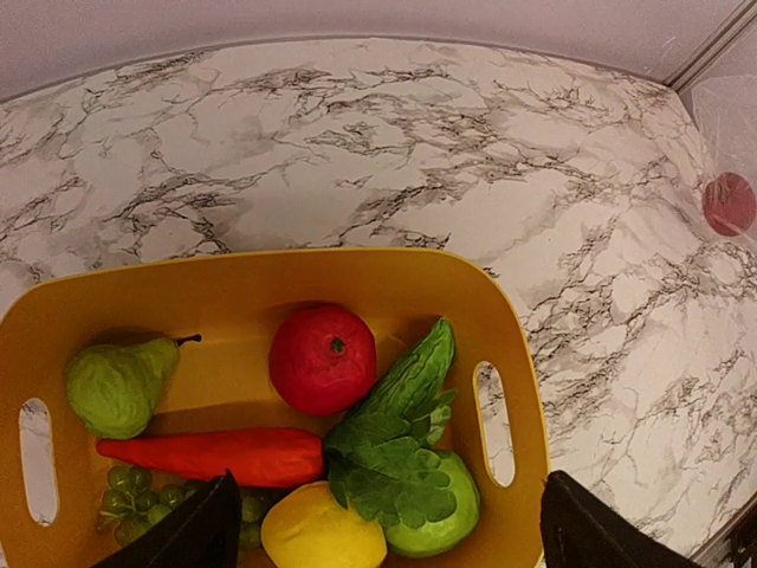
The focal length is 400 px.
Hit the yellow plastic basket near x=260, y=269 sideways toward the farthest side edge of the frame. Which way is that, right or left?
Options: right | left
right

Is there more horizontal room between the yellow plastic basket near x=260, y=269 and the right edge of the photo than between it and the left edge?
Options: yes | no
yes

